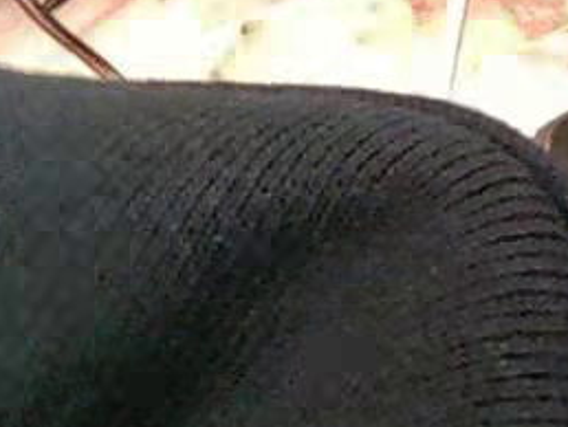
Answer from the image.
depth of the point at (164, 7): 138.3 cm
the point at (397, 161) camera distance: 6.4 cm
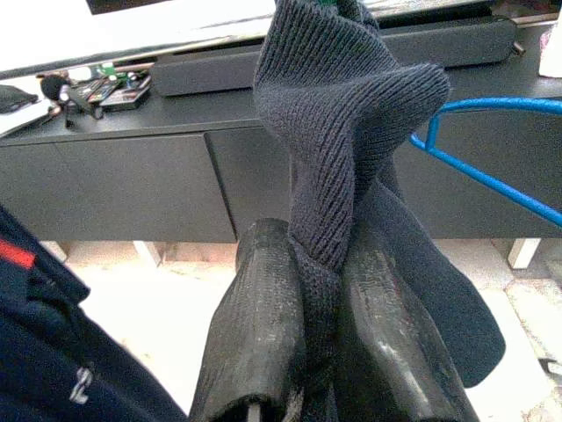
depth of the point at (16, 134): 85.1 cm
the point at (187, 52) camera distance: 89.1 cm
